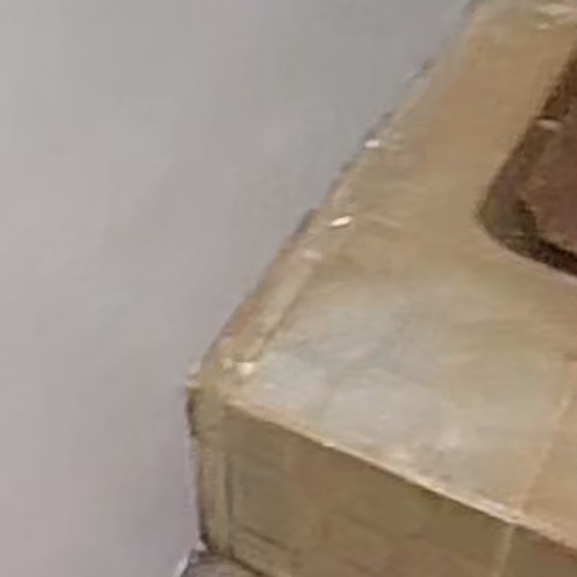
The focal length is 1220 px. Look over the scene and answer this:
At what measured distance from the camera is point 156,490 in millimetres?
829

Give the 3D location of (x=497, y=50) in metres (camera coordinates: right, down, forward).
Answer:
(0.179, -0.203, 1.084)

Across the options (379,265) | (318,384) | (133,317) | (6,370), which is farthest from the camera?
(379,265)

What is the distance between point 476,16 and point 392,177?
226 millimetres

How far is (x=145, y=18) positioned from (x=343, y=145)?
12.97 inches

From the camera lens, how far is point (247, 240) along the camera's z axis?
32.91 inches

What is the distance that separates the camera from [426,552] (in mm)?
808

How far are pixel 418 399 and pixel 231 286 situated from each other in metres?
0.147

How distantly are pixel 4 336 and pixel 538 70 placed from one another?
2.030 ft

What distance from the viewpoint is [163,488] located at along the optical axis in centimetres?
83.8

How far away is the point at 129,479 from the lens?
31.10 inches

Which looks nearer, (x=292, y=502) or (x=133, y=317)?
(x=133, y=317)

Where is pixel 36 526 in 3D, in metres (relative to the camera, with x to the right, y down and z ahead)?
(-0.148, 0.139, 0.702)

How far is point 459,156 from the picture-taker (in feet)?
3.250

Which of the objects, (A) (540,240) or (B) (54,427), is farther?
(A) (540,240)

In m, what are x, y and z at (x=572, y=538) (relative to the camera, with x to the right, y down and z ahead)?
(0.171, 0.151, 0.734)

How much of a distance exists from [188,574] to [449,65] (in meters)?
0.481

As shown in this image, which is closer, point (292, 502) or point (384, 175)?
point (292, 502)

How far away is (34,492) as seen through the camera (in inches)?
27.08

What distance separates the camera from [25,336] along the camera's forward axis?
2.090 feet

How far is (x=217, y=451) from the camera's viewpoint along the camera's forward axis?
32.97 inches

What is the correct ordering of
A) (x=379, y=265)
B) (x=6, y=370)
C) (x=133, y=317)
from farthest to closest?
(x=379, y=265), (x=133, y=317), (x=6, y=370)

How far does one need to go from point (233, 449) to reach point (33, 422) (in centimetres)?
19.3
